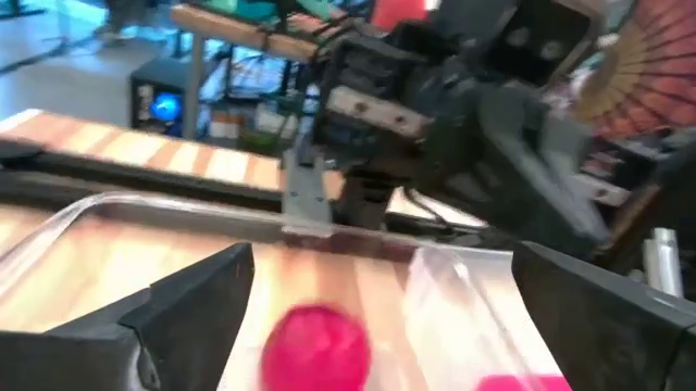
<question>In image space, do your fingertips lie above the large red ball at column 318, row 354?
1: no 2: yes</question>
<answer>2</answer>
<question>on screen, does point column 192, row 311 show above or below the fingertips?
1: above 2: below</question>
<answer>2</answer>
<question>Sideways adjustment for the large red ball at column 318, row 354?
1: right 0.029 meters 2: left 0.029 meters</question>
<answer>2</answer>
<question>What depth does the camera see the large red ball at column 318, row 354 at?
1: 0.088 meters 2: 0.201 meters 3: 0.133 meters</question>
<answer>2</answer>
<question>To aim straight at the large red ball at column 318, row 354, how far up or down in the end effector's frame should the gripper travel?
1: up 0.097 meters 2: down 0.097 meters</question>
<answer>2</answer>
